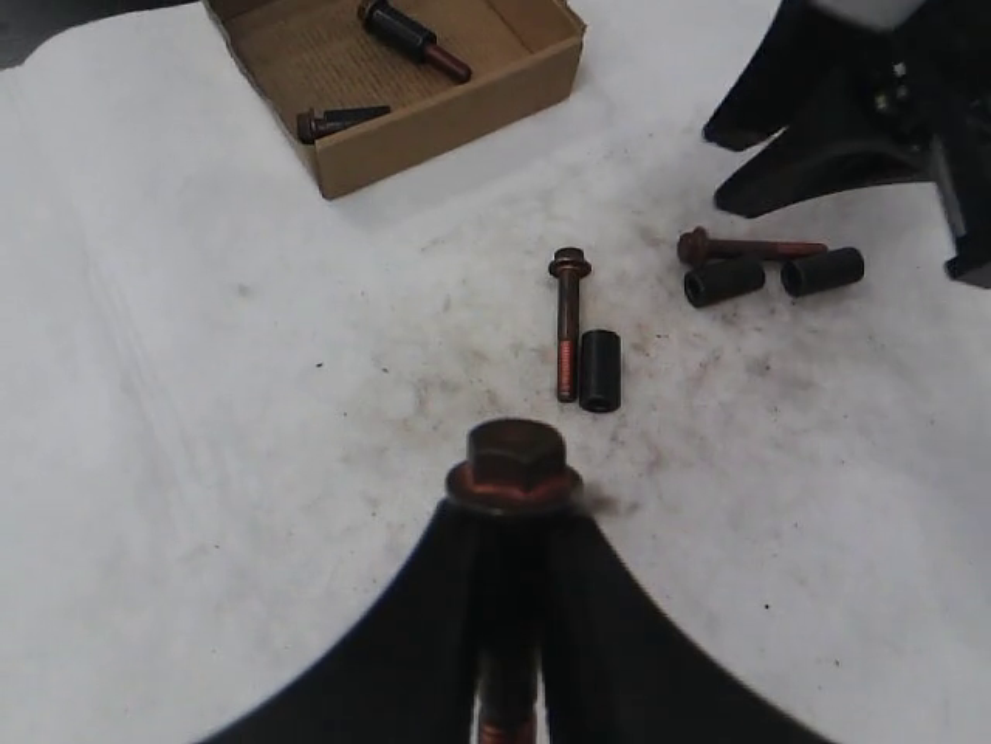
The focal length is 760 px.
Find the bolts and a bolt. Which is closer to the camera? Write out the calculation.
Bolts: pixel (569, 318), depth ≈ 34.9 cm
Bolt: pixel (511, 467), depth ≈ 11.0 cm
Depths: 11.0 < 34.9
Closer to the camera: bolt
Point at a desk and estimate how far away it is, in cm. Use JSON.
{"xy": [234, 467], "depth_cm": 31.8}
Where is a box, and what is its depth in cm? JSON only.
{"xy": [451, 117], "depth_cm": 38.2}
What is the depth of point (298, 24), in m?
0.44
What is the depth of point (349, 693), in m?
0.07
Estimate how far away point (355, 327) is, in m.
0.35
